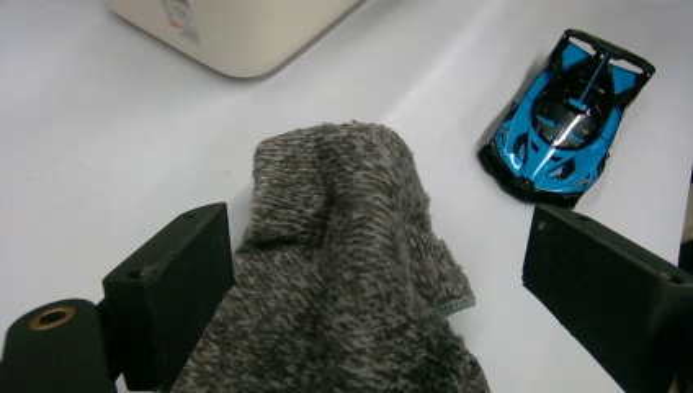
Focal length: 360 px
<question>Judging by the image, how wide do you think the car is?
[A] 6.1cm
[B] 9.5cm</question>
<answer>A</answer>
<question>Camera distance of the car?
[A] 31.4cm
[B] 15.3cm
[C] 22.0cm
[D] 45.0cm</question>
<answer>C</answer>
